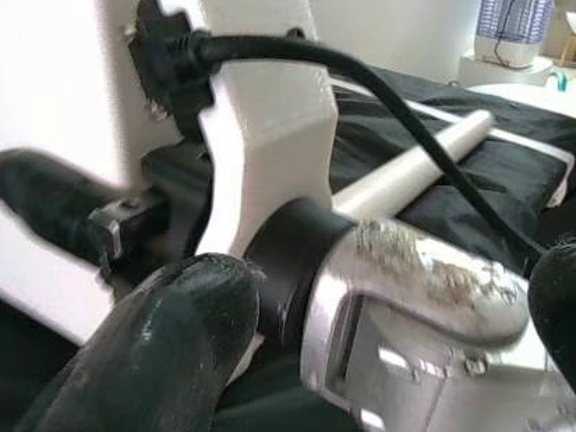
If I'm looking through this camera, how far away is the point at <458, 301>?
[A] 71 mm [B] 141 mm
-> B
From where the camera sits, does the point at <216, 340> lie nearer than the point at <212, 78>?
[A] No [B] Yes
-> B
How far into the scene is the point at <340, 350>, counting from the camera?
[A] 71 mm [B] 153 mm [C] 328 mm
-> B
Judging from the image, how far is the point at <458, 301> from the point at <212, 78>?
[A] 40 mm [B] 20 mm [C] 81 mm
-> C
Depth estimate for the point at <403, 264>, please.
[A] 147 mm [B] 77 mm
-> A
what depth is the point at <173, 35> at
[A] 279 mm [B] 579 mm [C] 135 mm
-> C
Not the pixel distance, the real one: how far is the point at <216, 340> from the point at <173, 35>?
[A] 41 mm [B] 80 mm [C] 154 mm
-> B
